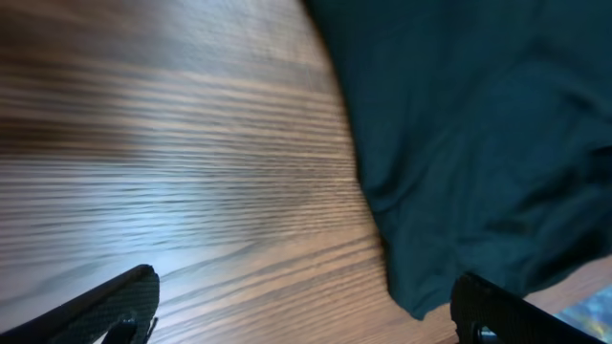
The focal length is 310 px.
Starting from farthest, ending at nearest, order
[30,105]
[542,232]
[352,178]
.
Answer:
1. [542,232]
2. [352,178]
3. [30,105]

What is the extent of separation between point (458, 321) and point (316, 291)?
4.92 inches

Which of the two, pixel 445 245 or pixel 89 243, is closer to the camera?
pixel 89 243

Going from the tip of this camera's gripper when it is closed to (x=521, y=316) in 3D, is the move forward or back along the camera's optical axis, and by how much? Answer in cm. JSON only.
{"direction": "back", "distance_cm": 2.9}

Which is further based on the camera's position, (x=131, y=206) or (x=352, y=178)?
(x=352, y=178)

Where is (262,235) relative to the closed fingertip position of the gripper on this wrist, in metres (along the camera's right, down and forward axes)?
(-0.023, -0.001, 0.068)

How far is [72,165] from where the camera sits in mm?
109

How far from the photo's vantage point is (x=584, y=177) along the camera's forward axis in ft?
1.02

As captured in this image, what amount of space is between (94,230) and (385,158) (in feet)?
0.47

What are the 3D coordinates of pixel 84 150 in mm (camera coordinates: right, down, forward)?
(-79, -8, 109)

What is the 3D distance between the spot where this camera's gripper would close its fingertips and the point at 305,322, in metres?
0.14

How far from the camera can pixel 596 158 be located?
1.013 ft

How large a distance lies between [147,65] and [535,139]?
0.28 meters

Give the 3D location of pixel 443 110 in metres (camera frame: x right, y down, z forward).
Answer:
(0.081, -0.037, 0.184)

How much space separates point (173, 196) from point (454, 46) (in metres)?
0.16

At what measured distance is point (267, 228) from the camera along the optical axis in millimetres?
163

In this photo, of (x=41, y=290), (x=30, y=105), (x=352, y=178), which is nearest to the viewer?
(x=30, y=105)

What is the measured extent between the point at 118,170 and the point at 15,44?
0.05 meters

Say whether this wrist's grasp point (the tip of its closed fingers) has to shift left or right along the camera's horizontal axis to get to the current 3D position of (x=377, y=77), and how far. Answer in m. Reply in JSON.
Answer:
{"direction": "right", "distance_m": 0.035}

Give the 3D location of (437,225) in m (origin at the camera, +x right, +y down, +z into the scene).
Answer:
(0.098, 0.040, 0.234)

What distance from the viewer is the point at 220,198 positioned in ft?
0.47

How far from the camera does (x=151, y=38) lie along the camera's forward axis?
0.340ft

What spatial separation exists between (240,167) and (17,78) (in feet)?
0.26

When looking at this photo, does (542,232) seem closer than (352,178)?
No

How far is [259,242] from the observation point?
0.17 meters

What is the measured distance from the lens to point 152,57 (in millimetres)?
106

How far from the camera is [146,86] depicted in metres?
0.11
